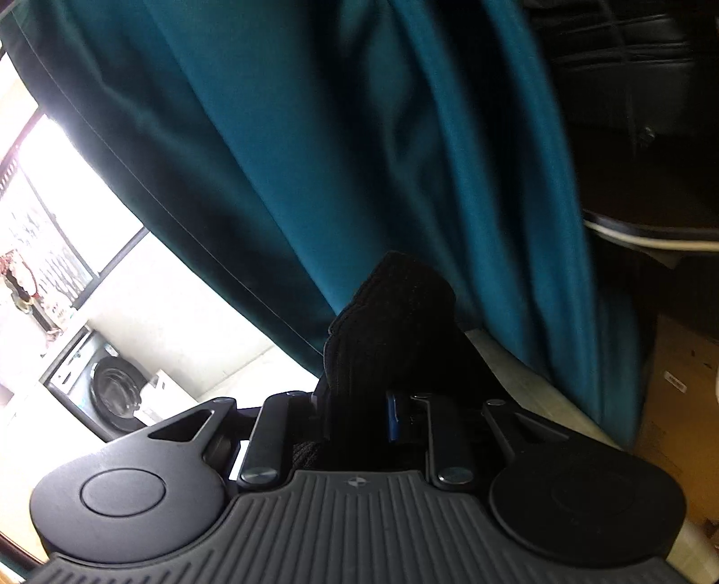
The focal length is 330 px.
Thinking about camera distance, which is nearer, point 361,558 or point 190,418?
point 361,558

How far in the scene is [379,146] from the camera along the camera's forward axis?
26.3 centimetres

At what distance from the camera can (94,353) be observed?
5.159ft

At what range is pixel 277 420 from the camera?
81 mm

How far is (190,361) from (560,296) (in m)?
2.190

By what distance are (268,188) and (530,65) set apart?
0.207 meters

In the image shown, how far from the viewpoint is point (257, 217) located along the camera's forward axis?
1.053 ft

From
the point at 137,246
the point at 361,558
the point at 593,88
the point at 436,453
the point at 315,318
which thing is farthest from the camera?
the point at 137,246

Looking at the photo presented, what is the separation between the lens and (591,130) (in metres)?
0.259

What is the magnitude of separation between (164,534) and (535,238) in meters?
0.270

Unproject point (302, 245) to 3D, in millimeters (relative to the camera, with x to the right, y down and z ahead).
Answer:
(-55, -50, 291)

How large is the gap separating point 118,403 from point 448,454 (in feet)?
7.140

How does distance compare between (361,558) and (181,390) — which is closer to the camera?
(361,558)

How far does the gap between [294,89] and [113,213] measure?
6.327 feet

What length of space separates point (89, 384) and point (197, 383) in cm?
78.1

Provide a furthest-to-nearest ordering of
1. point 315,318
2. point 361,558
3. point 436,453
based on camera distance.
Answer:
point 315,318, point 436,453, point 361,558

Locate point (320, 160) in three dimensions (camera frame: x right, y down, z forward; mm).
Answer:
(-34, -110, 242)

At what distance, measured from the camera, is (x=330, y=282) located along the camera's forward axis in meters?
0.324

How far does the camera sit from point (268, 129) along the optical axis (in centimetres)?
21.5

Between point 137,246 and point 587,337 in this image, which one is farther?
point 137,246

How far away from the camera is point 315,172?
0.248 metres

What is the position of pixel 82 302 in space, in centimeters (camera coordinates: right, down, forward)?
(-179.7, -0.1, 159.1)

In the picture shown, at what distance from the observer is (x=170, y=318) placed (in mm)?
1810
